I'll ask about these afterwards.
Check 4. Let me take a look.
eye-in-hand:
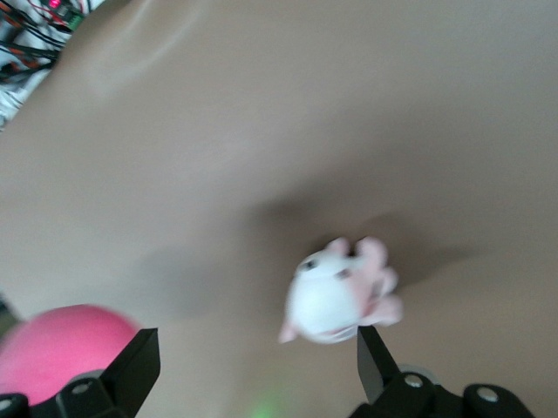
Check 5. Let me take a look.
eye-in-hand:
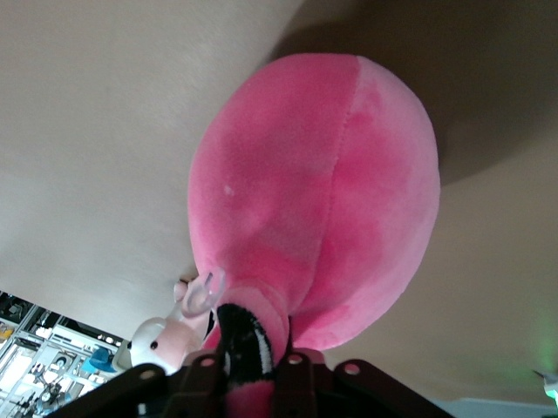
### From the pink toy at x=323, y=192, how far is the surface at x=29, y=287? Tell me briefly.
Estimated: 149.5 cm.

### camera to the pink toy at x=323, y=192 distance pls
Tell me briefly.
14.0 cm or so.

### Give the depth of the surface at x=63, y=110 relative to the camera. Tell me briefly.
31.1 cm from the camera.

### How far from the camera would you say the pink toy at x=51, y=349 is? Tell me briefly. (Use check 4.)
25.4 cm from the camera.

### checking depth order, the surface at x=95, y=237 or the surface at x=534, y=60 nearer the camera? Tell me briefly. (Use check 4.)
That would be the surface at x=534, y=60.

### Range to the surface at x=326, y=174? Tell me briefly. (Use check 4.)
Somewhere near 50.2 cm.

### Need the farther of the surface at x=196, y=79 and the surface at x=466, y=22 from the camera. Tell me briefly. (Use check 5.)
That's the surface at x=196, y=79.

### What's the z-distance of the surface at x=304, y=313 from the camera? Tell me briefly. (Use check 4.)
40.8 cm or so.

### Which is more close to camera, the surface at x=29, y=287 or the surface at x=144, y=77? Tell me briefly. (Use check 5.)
Should be the surface at x=144, y=77.

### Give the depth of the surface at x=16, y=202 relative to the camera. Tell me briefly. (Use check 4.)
90.2 cm from the camera.

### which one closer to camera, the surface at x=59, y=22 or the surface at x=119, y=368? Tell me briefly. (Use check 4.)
The nearer one is the surface at x=119, y=368.

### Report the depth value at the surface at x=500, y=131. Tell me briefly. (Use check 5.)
20.8 cm or so.

